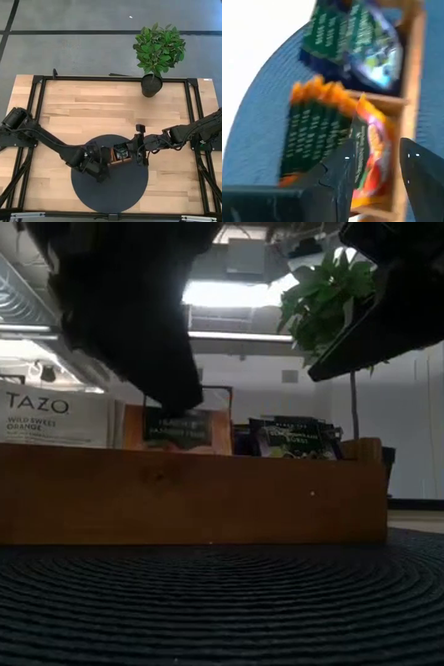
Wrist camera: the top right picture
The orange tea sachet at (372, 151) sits 2 cm from the gripper's fingertips.
